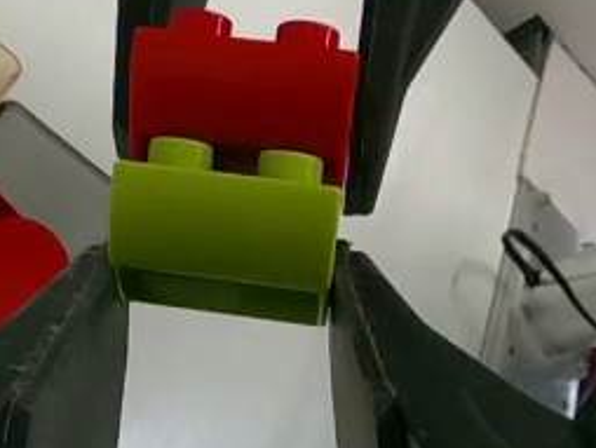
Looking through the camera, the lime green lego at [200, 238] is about 12.7 cm away.
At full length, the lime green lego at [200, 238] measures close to 3.1 cm.
